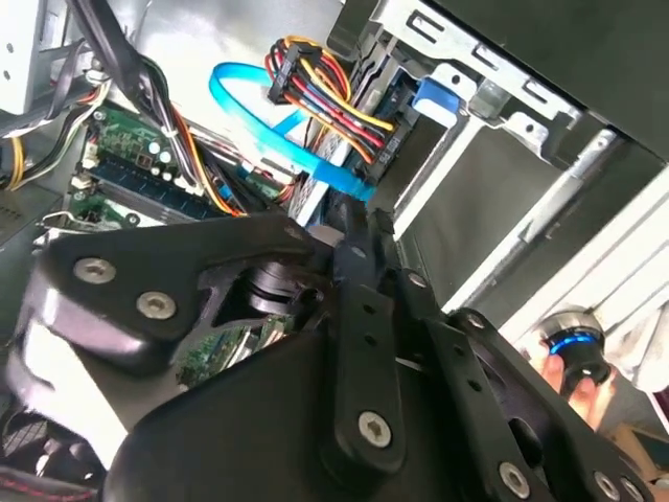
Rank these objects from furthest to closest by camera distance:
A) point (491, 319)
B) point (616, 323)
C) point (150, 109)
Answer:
point (616, 323) > point (150, 109) > point (491, 319)

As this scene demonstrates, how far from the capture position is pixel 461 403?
0.077m

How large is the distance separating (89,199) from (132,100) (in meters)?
0.142

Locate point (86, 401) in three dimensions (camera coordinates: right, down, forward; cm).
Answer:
(-3.8, 2.4, 6.4)

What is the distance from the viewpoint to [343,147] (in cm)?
17.5

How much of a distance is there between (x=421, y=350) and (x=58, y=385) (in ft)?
0.238

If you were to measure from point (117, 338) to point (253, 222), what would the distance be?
5.0 cm

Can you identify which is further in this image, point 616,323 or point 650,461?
point 650,461

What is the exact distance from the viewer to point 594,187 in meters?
0.156

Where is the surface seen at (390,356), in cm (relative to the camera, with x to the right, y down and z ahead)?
(1.1, 2.1, 8.1)

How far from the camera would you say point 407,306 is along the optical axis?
0.368ft

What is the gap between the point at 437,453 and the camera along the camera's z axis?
72 millimetres

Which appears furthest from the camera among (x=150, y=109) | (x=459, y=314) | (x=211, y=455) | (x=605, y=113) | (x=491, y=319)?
(x=150, y=109)

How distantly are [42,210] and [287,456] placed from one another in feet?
1.113

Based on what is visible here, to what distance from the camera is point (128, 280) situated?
71 millimetres

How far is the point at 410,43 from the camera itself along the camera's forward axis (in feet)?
0.439

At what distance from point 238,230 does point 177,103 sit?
0.249m

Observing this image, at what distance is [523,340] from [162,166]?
38.7cm

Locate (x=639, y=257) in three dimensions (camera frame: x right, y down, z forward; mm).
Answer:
(286, 8, 382)

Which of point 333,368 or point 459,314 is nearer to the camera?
point 333,368

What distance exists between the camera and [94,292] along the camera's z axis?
66 mm

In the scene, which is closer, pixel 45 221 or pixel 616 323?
pixel 45 221

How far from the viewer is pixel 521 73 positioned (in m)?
0.137
